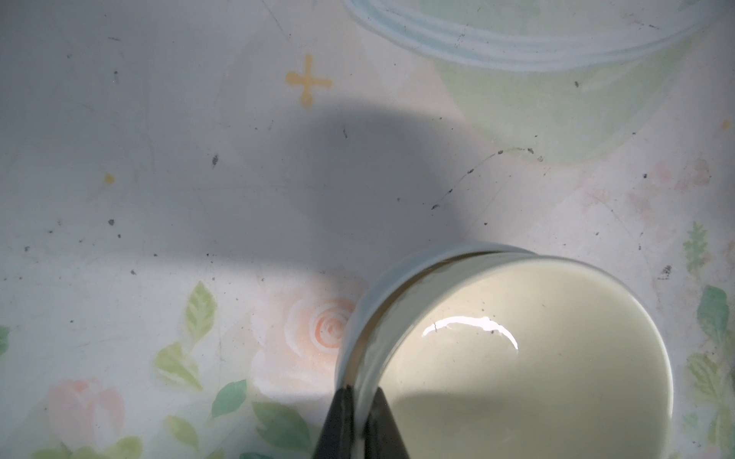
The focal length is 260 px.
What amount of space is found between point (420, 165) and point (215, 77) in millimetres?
118

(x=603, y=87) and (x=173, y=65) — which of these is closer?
(x=173, y=65)

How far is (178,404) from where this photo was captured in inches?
6.03

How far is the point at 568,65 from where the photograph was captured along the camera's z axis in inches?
6.30

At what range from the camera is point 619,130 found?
0.564ft

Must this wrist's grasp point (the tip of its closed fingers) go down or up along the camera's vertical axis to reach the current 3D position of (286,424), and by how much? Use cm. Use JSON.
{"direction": "down", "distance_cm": 5.7}

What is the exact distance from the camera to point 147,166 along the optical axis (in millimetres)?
133

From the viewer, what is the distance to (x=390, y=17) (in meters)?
0.140

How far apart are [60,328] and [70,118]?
102 mm

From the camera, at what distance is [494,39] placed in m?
0.151

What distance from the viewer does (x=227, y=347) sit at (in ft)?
0.500

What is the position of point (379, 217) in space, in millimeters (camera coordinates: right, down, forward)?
(12, -15, 155)

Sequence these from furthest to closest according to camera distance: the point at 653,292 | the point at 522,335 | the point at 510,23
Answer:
1. the point at 653,292
2. the point at 510,23
3. the point at 522,335

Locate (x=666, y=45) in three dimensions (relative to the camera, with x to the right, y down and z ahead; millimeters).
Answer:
(199, -122, 168)

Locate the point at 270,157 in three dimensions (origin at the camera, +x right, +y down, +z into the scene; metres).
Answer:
(-0.049, -0.045, 0.141)

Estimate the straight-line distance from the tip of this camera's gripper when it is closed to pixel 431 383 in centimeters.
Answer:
4.8

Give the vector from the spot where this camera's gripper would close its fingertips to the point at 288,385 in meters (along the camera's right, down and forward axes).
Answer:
(-0.044, 0.032, 0.066)

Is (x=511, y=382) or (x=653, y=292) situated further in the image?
(x=653, y=292)

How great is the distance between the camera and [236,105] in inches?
5.31

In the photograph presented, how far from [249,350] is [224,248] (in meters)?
0.059

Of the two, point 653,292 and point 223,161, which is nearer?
point 223,161

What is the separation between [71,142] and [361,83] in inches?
5.82

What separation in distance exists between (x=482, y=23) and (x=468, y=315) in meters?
0.154

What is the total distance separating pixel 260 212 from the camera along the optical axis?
0.144 metres

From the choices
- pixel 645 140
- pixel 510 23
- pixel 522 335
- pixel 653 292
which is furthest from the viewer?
pixel 653 292

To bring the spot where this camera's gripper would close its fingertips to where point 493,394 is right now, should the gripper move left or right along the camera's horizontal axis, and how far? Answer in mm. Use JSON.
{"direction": "right", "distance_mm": 66}
